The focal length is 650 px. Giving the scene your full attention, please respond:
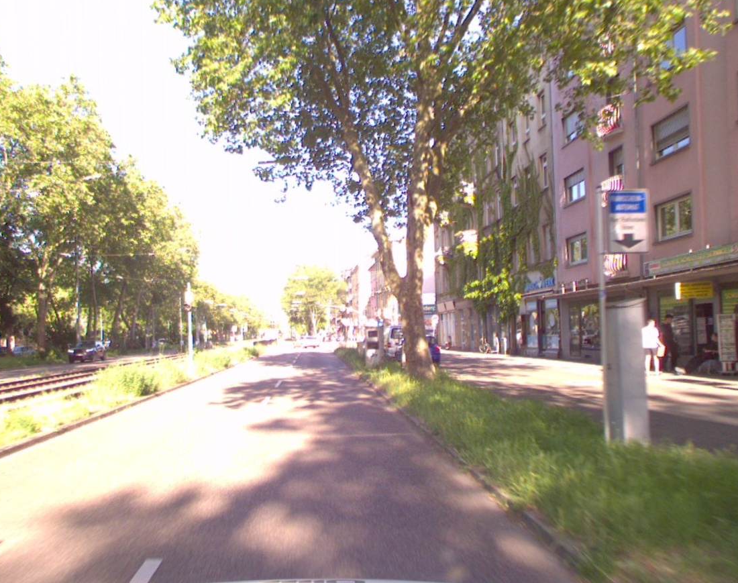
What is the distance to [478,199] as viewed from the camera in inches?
1865

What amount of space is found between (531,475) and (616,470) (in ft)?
2.22

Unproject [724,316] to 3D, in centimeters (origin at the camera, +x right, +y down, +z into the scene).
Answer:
(1018, 78, 2012)

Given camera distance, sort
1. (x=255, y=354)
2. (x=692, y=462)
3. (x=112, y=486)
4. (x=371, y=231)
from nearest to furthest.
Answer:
(x=692, y=462) → (x=112, y=486) → (x=371, y=231) → (x=255, y=354)

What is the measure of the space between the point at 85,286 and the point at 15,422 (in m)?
60.9

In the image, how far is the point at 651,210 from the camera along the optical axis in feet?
26.0

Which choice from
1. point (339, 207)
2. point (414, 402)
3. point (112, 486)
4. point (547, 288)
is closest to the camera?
point (112, 486)

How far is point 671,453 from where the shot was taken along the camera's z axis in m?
6.25

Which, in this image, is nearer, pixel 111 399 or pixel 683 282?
pixel 111 399

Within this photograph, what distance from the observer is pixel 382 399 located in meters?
15.7

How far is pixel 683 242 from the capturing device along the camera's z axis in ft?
74.4

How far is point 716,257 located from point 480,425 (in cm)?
1488

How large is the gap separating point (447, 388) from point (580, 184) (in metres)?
19.8

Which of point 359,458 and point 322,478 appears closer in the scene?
point 322,478

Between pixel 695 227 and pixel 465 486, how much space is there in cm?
1844

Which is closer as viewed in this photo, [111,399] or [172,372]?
[111,399]

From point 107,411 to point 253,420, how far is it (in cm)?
317

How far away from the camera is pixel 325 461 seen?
7886 mm

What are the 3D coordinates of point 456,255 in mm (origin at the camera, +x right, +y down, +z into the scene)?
(6738, -2800, 54047)

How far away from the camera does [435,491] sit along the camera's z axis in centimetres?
642

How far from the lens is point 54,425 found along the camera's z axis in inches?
379

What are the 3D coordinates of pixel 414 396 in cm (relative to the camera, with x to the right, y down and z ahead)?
(81, 198, 1241)

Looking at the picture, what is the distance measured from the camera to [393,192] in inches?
841
